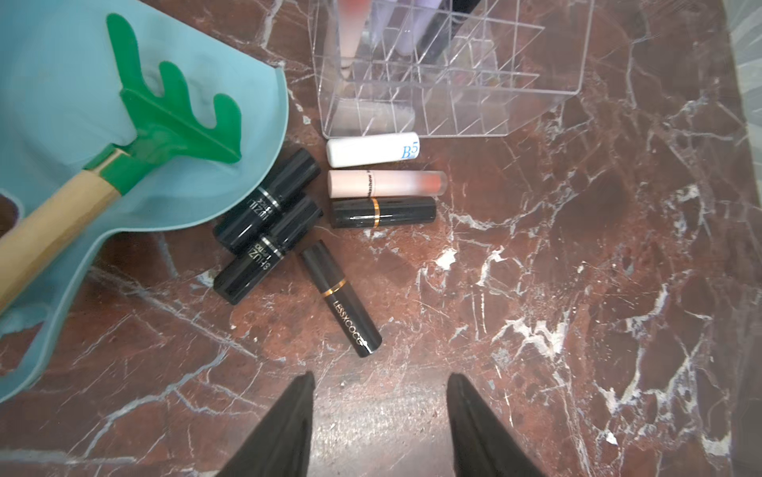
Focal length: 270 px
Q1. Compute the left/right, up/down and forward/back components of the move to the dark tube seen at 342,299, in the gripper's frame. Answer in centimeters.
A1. Move the gripper 2.4 centimeters left, 2.5 centimeters down and 7.7 centimeters forward.

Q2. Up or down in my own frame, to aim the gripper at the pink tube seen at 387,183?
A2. To aim directly at the pink tube seen at 387,183, the end effector must shift, in its own frame, up.

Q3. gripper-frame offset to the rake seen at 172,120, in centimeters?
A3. Measured from the fingertips in gripper coordinates, the rake seen at 172,120 lies 12.2 centimeters left, 7.5 centimeters up and 10.7 centimeters forward.

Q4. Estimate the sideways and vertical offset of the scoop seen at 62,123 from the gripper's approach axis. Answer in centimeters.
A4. The sideways and vertical offset from the gripper's axis to the scoop seen at 62,123 is 17.8 centimeters left and 7.4 centimeters up.

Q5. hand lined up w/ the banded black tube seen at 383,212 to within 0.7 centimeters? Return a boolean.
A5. false

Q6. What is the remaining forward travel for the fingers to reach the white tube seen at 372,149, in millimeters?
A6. Roughly 137 millimeters ahead of the tips.

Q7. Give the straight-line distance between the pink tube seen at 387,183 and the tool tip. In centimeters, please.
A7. The pink tube seen at 387,183 is 13.1 centimeters away.

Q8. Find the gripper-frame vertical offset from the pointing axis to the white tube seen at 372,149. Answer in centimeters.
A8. Go 5.4 centimeters up.

